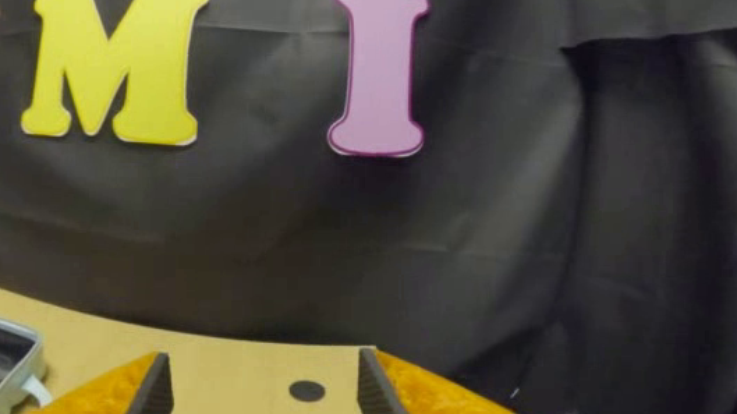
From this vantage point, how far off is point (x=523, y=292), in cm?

81.5 centimetres

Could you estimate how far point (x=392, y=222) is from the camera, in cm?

72.1 centimetres

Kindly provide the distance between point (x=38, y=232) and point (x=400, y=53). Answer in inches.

28.7 inches

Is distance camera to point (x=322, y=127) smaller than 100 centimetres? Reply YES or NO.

YES

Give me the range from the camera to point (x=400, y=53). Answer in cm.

64.9 centimetres

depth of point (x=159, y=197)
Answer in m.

0.640 metres

